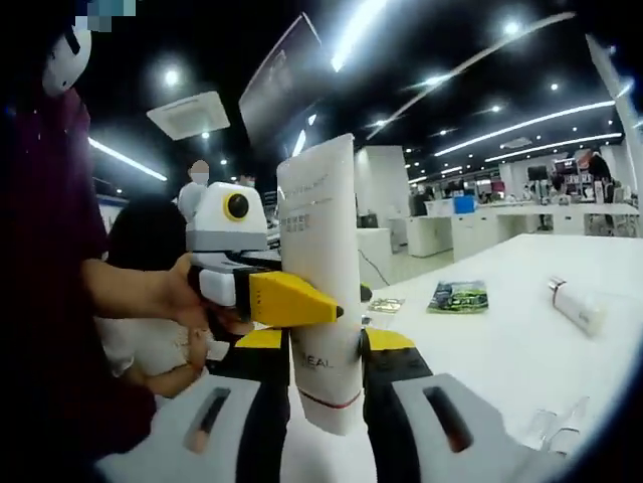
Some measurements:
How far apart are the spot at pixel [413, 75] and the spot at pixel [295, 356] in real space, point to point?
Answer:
339.4 cm
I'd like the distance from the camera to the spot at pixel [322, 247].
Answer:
10.0 cm
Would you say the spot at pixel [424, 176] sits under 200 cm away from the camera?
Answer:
no
